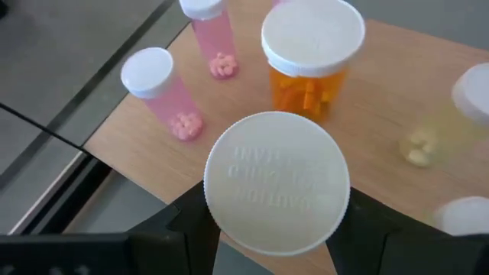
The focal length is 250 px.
Operator: Packing a shelf left to right in the order shown in the photo, does the small pink bottle seen at 150,77 go in before or after the white cap seen at 277,178? Format: JSON
Robot: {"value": "before"}
Operator: Picture this frame reflected across its horizontal center line. On which side of the white cap seen at 277,178, left or right, does the small pink bottle seen at 150,77 land? Format: JSON
Robot: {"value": "left"}
Operator: Sweeping your gaze up the frame from its lower edge, which would you notice first, the white cap seen at 277,178 or the small pink bottle seen at 150,77? Format: JSON
Robot: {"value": "the white cap"}
